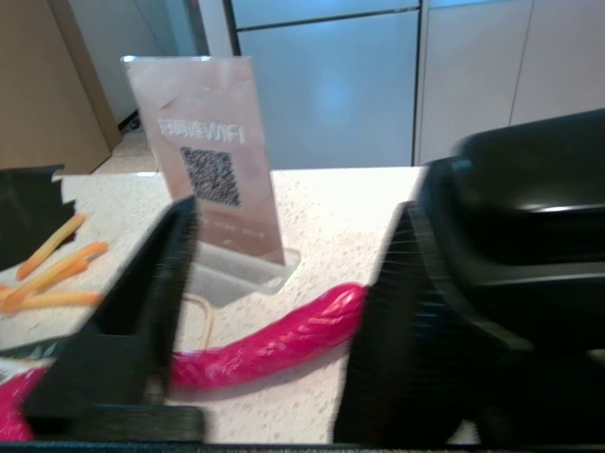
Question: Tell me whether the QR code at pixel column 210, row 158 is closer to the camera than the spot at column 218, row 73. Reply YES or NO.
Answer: NO

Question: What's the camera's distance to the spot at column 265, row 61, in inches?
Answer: Roughly 58.5 in

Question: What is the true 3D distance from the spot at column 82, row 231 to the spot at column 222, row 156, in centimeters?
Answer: Roughly 21.1 cm

